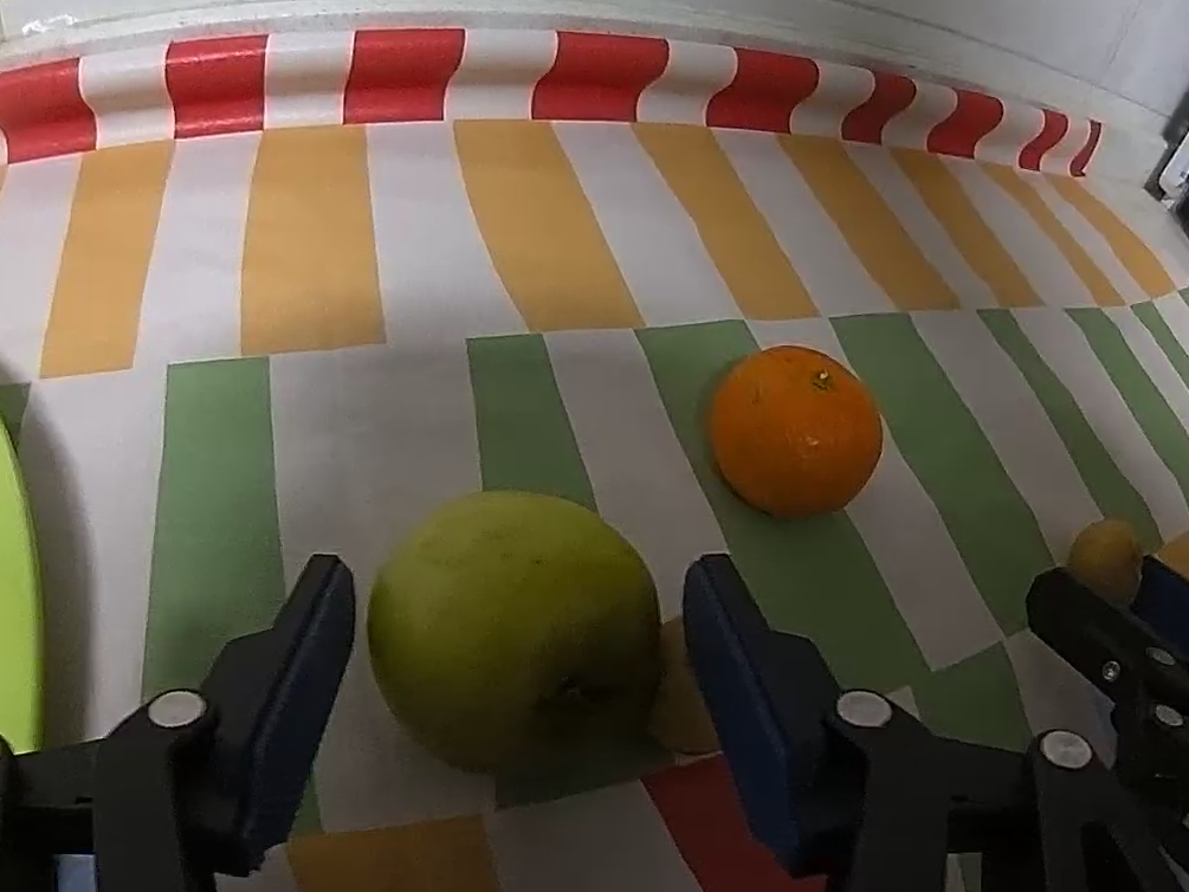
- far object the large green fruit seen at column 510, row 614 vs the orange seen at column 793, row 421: The orange.
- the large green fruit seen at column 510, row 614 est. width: 1.8 inches.
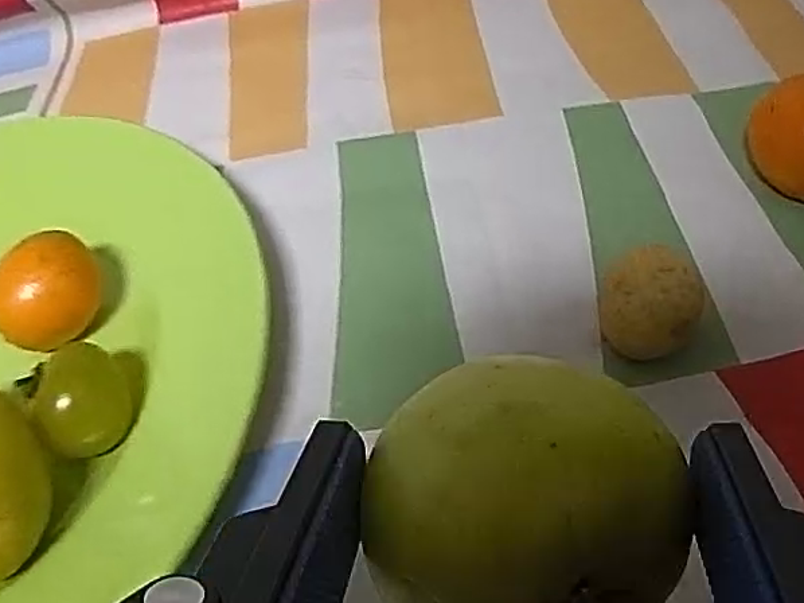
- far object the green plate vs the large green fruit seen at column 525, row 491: The green plate.
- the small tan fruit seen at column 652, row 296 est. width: 1.0 inches.
